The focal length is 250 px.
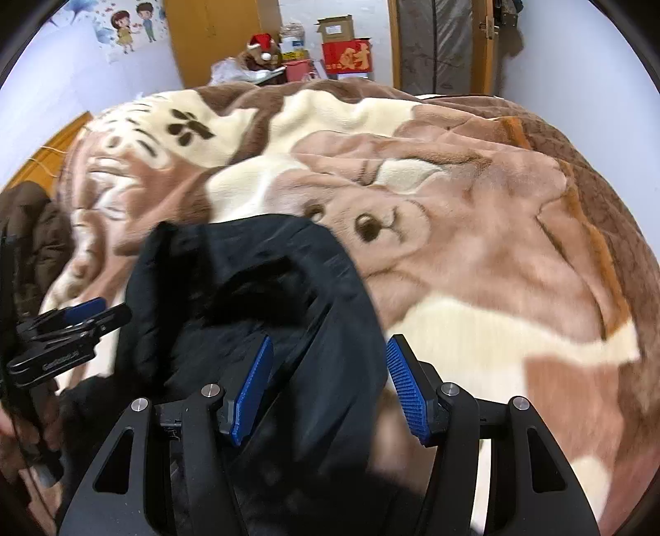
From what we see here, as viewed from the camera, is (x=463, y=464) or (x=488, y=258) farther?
(x=488, y=258)

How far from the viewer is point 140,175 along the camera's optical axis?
344mm

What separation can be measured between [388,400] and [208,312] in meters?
0.17

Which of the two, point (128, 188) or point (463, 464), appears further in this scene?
point (128, 188)

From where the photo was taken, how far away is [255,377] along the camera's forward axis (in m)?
0.08

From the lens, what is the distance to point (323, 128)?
20.15 inches

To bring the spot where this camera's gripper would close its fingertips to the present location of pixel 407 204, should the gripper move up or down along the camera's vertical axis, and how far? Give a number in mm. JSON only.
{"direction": "up", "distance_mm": 129}

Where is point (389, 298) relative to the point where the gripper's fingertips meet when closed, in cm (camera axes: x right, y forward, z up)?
(5.8, 11.4, 1.5)

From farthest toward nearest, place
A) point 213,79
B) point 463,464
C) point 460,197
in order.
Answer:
point 213,79 > point 460,197 > point 463,464

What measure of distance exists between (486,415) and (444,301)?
184mm

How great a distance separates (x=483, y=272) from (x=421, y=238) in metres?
0.08

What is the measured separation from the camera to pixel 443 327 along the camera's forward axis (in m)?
0.22

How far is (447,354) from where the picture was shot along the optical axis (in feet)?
0.66

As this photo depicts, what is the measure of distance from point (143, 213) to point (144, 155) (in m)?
0.13

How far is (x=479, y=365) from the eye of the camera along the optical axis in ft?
0.62

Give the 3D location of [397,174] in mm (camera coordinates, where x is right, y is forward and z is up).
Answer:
(102, 344, 151)

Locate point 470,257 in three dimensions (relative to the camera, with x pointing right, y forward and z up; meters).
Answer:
(0.163, 0.258, 0.022)

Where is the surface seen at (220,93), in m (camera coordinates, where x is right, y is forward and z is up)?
(-0.313, 0.546, 0.533)

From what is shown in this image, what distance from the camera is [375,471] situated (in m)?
0.15

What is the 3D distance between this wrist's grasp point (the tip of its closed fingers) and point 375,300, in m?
0.13

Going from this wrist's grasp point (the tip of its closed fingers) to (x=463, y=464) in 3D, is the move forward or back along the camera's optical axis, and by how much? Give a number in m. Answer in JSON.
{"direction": "back", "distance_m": 0.087}

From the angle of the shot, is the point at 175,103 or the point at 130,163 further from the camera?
the point at 175,103

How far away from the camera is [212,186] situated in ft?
1.15

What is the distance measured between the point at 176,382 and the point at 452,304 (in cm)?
26.5

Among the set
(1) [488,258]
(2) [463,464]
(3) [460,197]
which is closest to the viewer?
(2) [463,464]

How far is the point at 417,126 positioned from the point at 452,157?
157mm

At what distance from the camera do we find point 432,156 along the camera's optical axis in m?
0.35
